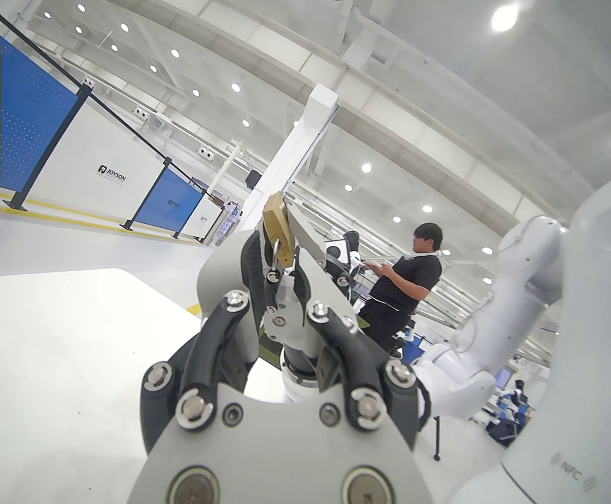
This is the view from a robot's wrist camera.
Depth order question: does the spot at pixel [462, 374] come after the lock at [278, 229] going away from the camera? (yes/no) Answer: yes
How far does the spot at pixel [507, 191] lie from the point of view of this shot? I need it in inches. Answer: Approximately 196.1 inches.
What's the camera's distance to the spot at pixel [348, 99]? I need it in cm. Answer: Around 493.3 centimetres.
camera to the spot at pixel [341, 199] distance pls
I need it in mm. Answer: Roughly 7035 millimetres.
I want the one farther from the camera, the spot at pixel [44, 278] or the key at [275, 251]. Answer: The more distant is the spot at pixel [44, 278].
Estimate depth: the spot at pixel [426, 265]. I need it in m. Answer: Depth: 1.570 metres.
